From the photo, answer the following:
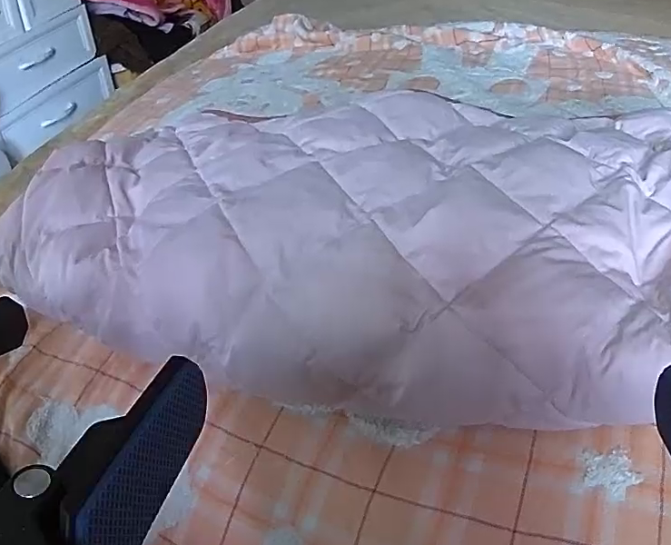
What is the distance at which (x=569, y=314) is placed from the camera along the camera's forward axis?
0.240 metres

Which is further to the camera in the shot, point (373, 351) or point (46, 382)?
point (46, 382)

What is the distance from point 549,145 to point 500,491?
21.9 cm

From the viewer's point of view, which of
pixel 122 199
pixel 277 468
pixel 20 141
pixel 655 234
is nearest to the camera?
pixel 655 234

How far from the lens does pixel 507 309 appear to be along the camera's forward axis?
9.85 inches

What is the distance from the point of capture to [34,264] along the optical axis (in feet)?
1.131

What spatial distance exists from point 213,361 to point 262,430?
0.191ft

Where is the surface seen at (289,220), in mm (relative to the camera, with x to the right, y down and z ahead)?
(-26, -29, 313)

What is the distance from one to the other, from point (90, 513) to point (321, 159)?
316 millimetres

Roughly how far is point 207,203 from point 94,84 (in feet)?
5.386

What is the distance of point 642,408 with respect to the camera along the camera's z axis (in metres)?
0.221

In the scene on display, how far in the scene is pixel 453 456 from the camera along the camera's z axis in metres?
0.292

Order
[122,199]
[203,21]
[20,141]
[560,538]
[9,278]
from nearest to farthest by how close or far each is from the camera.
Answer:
[560,538], [9,278], [122,199], [20,141], [203,21]

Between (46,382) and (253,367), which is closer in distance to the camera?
(253,367)

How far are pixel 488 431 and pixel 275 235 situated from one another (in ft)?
0.530

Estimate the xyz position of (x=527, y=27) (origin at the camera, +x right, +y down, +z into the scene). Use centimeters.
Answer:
(30.3, -39.4, 79.8)

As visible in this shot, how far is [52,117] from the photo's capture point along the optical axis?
1545 millimetres

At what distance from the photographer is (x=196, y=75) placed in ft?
3.010

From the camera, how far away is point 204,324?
0.301 meters

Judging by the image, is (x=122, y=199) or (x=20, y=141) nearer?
(x=122, y=199)

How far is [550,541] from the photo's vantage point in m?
0.240

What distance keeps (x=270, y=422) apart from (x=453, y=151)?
214mm

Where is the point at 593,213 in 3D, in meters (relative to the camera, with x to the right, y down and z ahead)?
(0.141, -0.031, 0.283)
